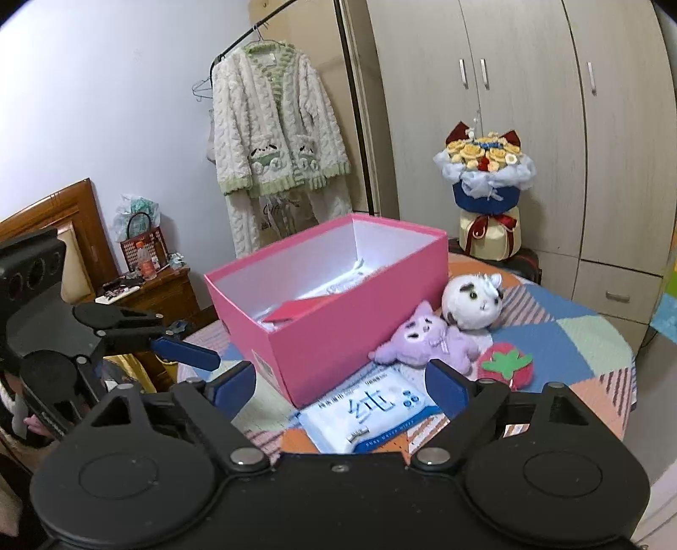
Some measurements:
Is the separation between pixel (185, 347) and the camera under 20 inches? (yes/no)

yes

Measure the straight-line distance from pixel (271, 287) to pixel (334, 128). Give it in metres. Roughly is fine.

About 0.99 metres.

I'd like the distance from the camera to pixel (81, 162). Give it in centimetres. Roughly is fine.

Approximately 106 centimetres.

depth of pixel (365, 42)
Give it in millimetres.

Looks like 1062 millimetres.

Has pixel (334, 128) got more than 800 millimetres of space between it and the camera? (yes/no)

yes

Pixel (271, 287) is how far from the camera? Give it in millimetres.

The camera is 496 millimetres from pixel (271, 287).

